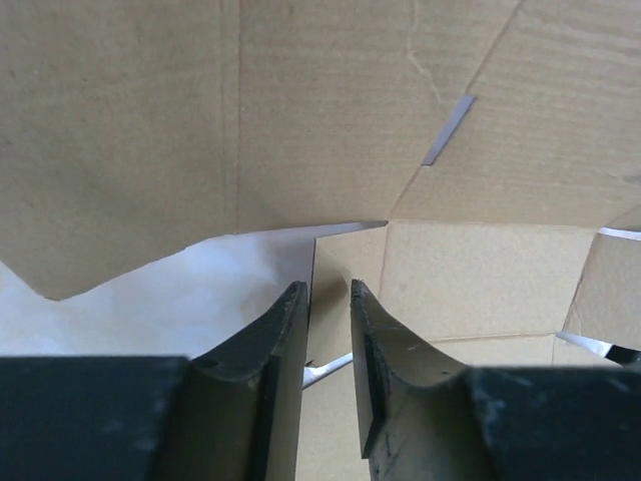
- How do the point at [86, 280] and the point at [335, 230] compare, which is closer to the camera?
- the point at [86, 280]
- How far is the cardboard panel located at [331, 111] from where the picture was taken? Write numbers in words.
- twelve centimetres
- Would you say the point at [43, 322] is behind the point at [39, 192], depth-wise, from the camera's view? True or false?
- true
- What's the depth of the point at [203, 332] in this frame? Write numbers in words.
- fifteen centimetres
- From this vantage point, how far off is the point at [249, 143]? Write numbers in words.
- thirteen centimetres
